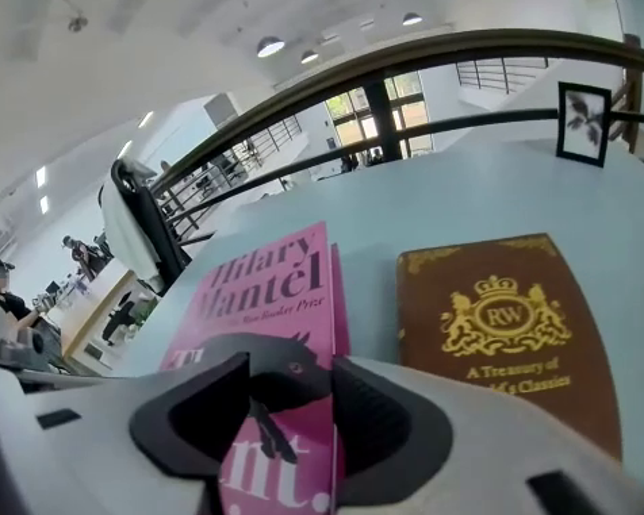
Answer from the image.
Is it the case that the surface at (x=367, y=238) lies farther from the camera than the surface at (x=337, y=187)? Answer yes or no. no
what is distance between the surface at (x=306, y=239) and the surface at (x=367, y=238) roughly 0.192 metres
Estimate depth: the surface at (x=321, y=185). roughly 0.548 metres
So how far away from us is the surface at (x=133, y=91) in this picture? roughly 1.659 metres
